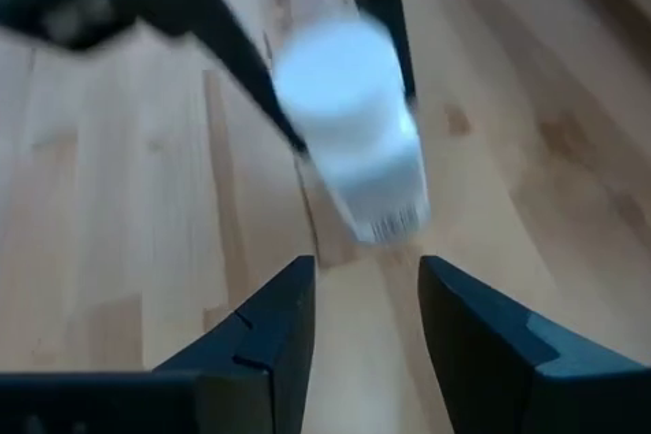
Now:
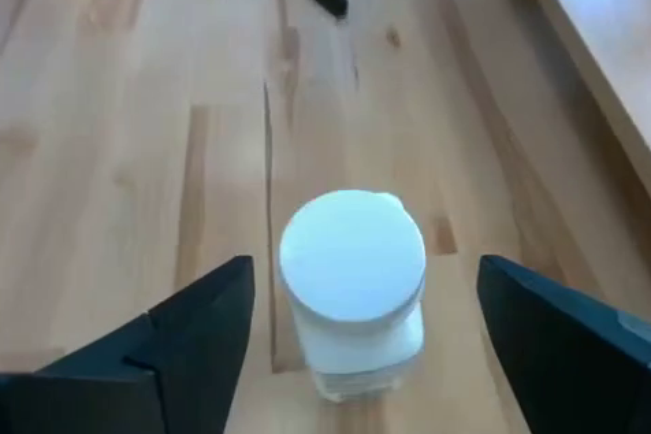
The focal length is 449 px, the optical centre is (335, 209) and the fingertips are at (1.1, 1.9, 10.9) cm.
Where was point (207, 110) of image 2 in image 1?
[216, 72]
